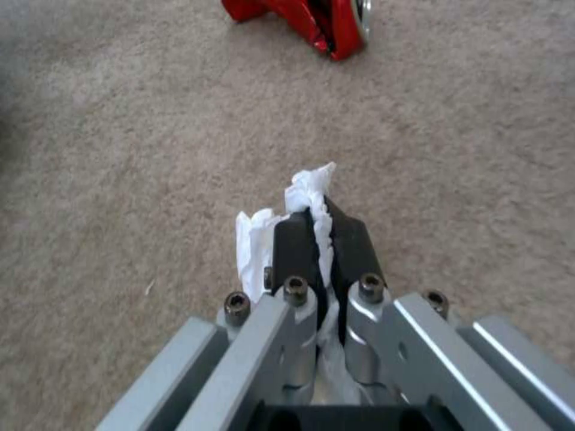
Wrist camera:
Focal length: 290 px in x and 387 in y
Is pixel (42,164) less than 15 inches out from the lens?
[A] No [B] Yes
B
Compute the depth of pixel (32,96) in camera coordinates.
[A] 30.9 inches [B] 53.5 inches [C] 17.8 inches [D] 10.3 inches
D
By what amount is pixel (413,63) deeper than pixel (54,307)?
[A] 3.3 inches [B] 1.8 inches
B
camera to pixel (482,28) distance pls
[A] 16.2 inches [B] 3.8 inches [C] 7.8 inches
C
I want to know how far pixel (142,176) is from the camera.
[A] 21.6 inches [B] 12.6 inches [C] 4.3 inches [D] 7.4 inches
D
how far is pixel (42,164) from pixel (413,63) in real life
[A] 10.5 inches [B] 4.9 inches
A
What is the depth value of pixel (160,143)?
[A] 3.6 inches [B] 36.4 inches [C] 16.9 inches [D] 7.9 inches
D
